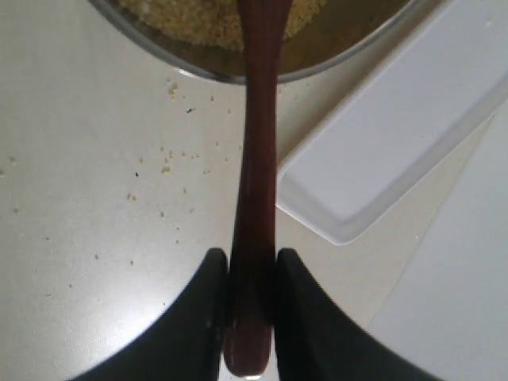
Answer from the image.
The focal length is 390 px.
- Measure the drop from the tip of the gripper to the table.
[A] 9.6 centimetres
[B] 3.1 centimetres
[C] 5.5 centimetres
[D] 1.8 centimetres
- [A] 9.6 centimetres
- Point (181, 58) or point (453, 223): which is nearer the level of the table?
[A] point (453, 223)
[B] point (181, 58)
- [A] point (453, 223)
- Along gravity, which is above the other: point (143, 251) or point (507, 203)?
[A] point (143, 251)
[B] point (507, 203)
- [B] point (507, 203)
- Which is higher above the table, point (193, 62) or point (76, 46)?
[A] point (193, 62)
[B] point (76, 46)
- [A] point (193, 62)
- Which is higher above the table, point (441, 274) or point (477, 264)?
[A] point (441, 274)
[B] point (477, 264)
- [B] point (477, 264)
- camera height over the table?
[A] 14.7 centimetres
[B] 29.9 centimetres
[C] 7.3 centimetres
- [A] 14.7 centimetres
